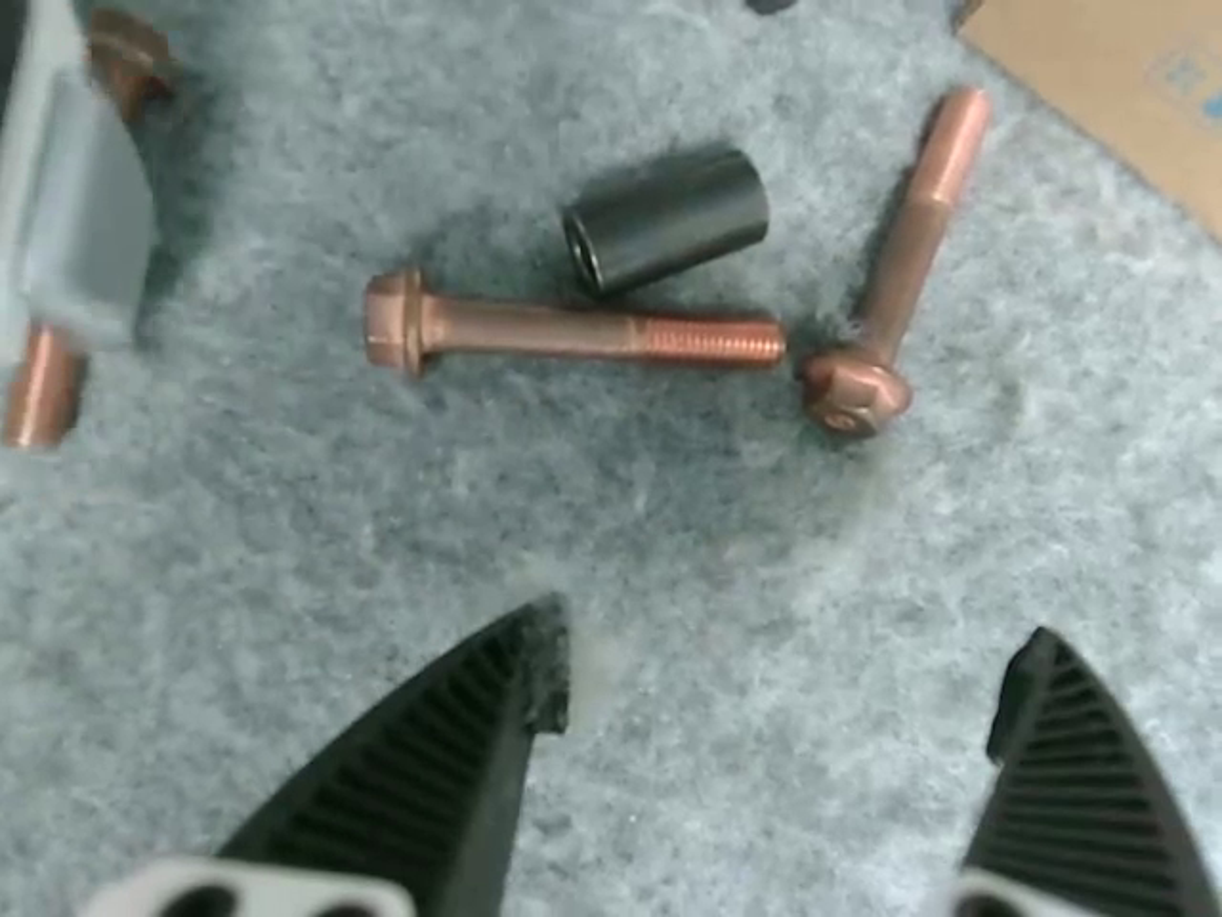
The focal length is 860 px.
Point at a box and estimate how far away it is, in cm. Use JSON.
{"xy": [1127, 79], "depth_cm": 16.2}
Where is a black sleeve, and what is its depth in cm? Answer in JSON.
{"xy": [669, 214], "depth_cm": 15.1}
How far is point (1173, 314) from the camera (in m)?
0.18
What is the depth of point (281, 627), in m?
0.15
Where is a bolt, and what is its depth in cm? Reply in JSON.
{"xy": [573, 327], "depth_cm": 15.1}
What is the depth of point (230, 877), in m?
0.07
